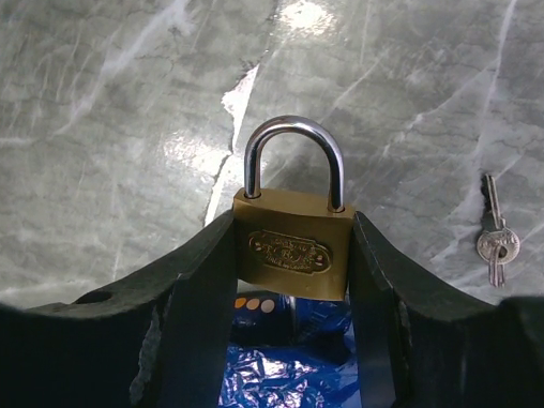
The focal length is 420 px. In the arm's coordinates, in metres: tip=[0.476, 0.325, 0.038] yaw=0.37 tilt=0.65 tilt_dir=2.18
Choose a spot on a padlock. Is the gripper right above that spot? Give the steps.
Padlock: pixel (292, 256)
Where the gripper would land: (293, 217)
Gap right in the image ≈ 0.005 m
Gap up in the image ≈ -0.005 m
Image right, in the arm's axes = (cos(yaw), sin(yaw)) = (cos(0.37), sin(0.37)) = (0.932, 0.362)
Image up, in the arm's axes = (-sin(yaw), cos(yaw)) = (-0.362, 0.932)
Move = gap right × image right + gap up × image up = 0.005 × (0.932, 0.362) + (-0.005) × (-0.362, 0.932) = (0.006, -0.003) m
Goal = tip + move = (0.476, 0.325) + (0.006, -0.003) = (0.482, 0.322) m
Distance to move = √(0.006² + (-0.003)²) = 0.007 m
Lined up (within 0.02 m)? 0.007 < 0.02, so yes
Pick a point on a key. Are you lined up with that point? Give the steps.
Key: pixel (495, 242)
Where the gripper would land: (293, 217)
Gap right in the image ≈ 0.073 m
Gap up in the image ≈ -0.012 m
Image right, in the arm's axes = (cos(yaw), sin(yaw)) = (cos(0.37), sin(0.37)) = (0.932, 0.362)
Image up, in the arm's axes = (-sin(yaw), cos(yaw)) = (-0.362, 0.932)
Move = gap right × image right + gap up × image up = 0.073 × (0.932, 0.362) + (-0.012) × (-0.362, 0.932) = (0.072, 0.015) m
Goal = tip + move = (0.476, 0.325) + (0.072, 0.015) = (0.548, 0.340) m
Distance to move = √(0.072² + 0.015²) = 0.074 m
Lined up (within 0.02 m)? 0.074 ≥ 0.02, so no
